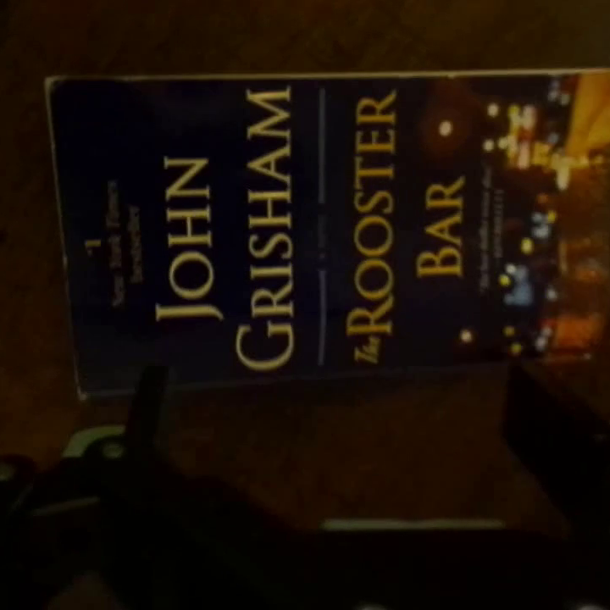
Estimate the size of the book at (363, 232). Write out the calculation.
True span ≈ 19.0 cm
Edge pixels: (62, 237), (608, 228)
Span in pixels = √((608 - 62)² + (237 - 228)²) = 546 px
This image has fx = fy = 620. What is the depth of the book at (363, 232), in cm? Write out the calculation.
Depth = focal length · true span / span in pixels = 620 · 19.0 / 546 = 21.6 cm
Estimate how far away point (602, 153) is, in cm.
21.6
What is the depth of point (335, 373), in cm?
22.0
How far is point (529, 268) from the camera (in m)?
0.22
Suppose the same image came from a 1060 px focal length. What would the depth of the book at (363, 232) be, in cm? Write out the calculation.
Depth = focal length · true span / span in pixels = 1060 · 19.0 / 546 = 36.9 cm
